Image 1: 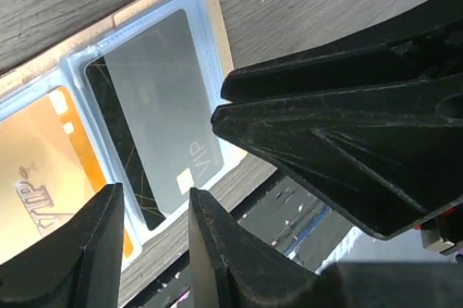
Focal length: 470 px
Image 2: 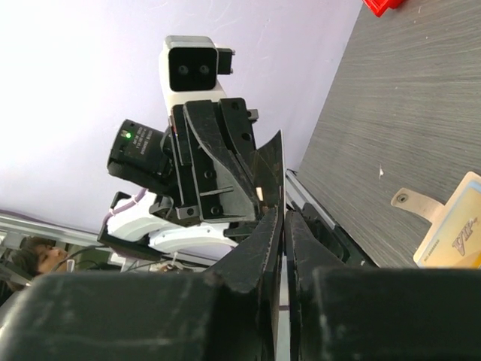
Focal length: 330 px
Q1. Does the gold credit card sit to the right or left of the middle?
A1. right

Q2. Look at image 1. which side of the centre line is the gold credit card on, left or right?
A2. left

